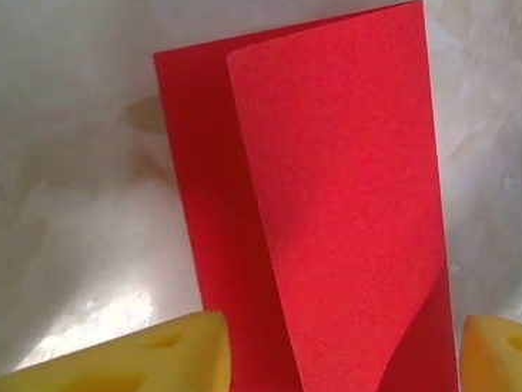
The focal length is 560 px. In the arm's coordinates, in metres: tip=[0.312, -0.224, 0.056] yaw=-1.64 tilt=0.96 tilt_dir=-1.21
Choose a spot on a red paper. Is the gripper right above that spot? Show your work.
Red paper: at (300, 124)
Going straight down, the gripper lands at: (247, 306)
Gap right in the image: about 0.011 m
Gap up in the image: about 0.035 m
Image right, in the arm's axes = (cos(yaw), sin(yaw)) = (cos(-1.64), sin(-1.64)) = (-0.069, -0.998)
Image up, in the arm's axes = (-sin(yaw), cos(yaw)) = (0.998, -0.069)
Move = gap right * image right + gap up * image up = 0.011 * (-0.069, -0.998) + 0.035 * (0.998, -0.069) = (0.034, -0.013) m
Target = tip + move = (0.312, -0.224) + (0.034, -0.013) = (0.346, -0.237) m
Length of the move = sqrt(0.034^2 + (-0.013)^2) = 0.036 m
Lined up (within 0.02 m)? 0.036 >= 0.02, so no
